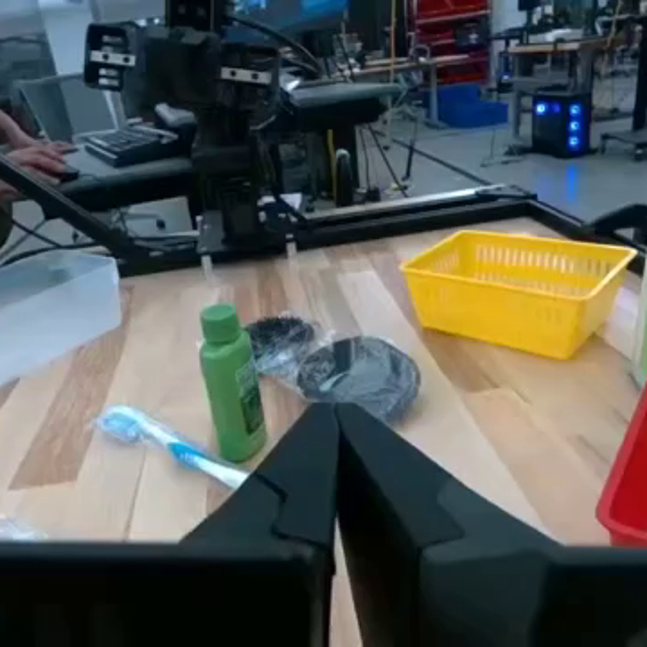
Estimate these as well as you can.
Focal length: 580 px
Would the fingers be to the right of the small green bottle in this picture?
Yes.
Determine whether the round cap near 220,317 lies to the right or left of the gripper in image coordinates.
Left.
